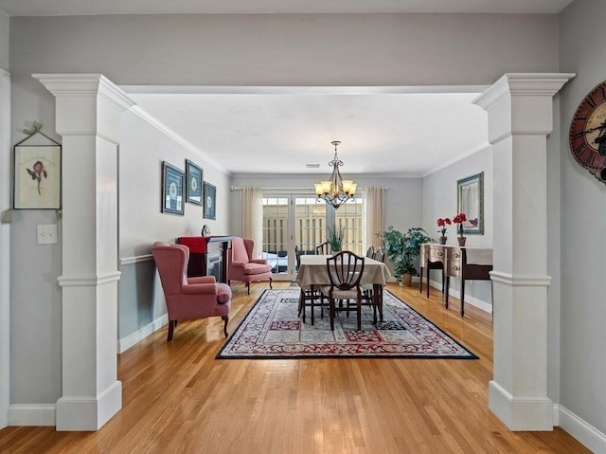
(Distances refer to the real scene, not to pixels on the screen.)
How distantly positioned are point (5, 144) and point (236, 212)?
5852 mm

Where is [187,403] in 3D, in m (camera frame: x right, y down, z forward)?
(-0.78, 1.19, 2.38)

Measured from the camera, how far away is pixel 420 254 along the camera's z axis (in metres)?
6.65

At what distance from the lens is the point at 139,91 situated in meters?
2.27

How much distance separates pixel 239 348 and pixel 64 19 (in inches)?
115

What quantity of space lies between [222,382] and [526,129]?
8.86 ft

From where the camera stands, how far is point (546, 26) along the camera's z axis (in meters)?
2.17

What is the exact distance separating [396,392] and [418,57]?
226 centimetres

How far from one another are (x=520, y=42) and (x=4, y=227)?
11.0 feet

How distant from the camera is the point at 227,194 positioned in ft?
25.4

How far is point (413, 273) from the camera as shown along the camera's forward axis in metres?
7.23

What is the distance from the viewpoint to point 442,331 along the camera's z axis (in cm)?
403

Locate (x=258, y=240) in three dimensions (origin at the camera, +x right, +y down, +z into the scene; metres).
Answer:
(-1.00, 0.30, 7.98)

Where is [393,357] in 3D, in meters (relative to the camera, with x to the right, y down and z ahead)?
(0.82, 1.19, 3.21)

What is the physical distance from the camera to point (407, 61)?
7.19 feet

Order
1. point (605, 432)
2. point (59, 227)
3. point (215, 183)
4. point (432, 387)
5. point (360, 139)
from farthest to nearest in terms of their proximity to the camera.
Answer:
point (215, 183), point (360, 139), point (432, 387), point (59, 227), point (605, 432)

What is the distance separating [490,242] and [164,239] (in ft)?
14.4

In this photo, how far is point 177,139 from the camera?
4.86 meters

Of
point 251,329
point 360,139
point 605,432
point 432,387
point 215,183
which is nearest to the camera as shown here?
point 605,432

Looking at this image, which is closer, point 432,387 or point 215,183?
point 432,387

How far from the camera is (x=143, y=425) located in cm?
211

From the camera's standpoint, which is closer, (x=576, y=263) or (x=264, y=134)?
(x=576, y=263)

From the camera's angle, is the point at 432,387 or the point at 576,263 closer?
the point at 576,263
